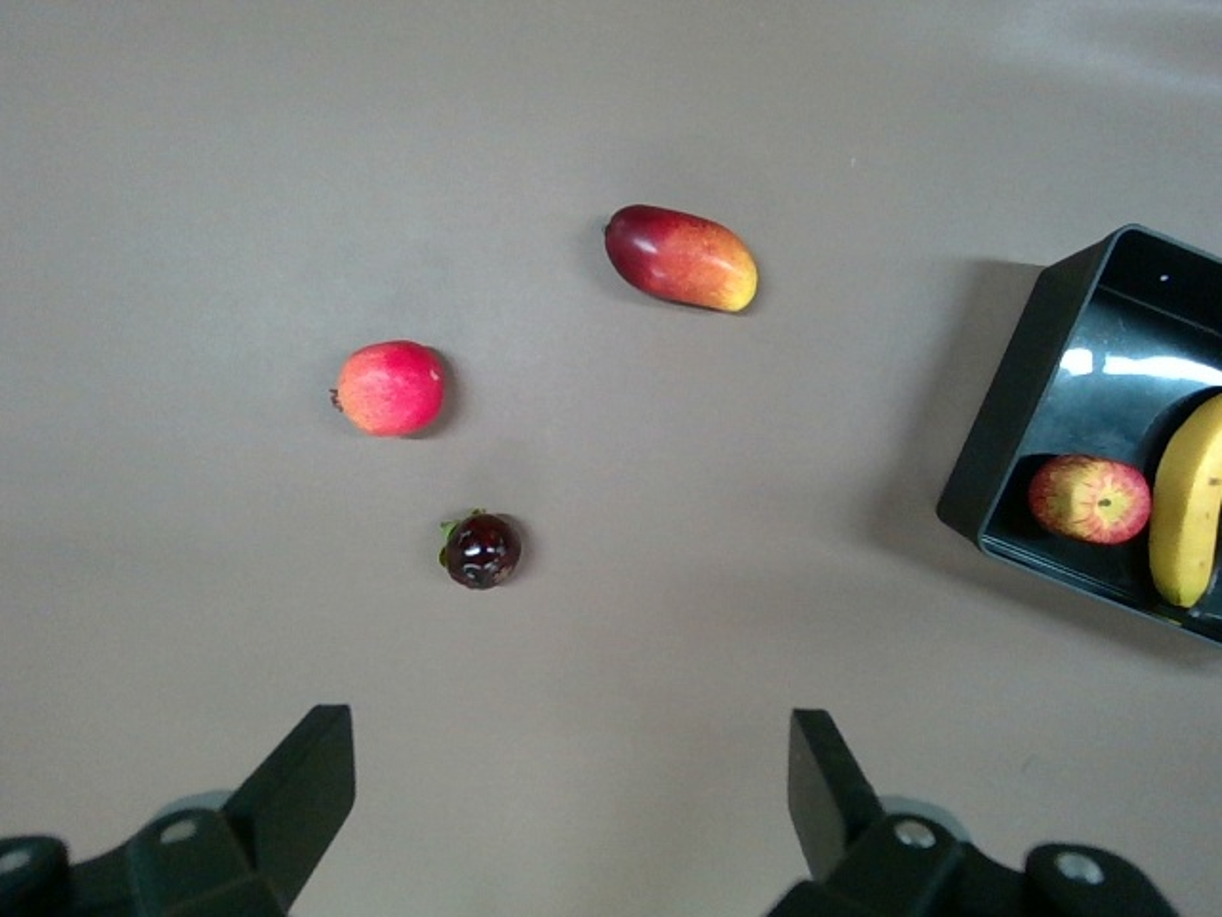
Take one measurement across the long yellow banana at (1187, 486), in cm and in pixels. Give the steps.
Physical span ≈ 15.5 cm
Opposite edges: (1176, 604), (1195, 410)
Span in the image = √((1195 − 1176)² + (604 − 410)²) = 195 px
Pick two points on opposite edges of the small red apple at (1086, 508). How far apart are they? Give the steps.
Physical span ≈ 6.1 cm
Opposite edges: (1081, 538), (1097, 458)
Span in the image = √((1097 − 1081)² + (538 − 458)²) = 82 px
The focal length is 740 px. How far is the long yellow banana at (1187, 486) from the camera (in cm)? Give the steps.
Depth = focal length × physical span / span in the image = 740 × 15.5 / 195 = 58.8 cm
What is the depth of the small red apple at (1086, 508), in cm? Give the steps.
Depth = focal length × physical span / span in the image = 740 × 6.1 / 82 = 55.0 cm
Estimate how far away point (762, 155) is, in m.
0.588
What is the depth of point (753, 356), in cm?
60.6
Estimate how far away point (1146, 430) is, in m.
0.605
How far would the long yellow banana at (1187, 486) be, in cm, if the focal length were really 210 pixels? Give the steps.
Depth = focal length × physical span / span in the image = 210 × 15.5 / 195 = 16.7 cm
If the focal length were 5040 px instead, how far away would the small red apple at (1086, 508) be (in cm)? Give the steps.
Depth = focal length × physical span / span in the image = 5040 × 6.1 / 82 = 374.9 cm
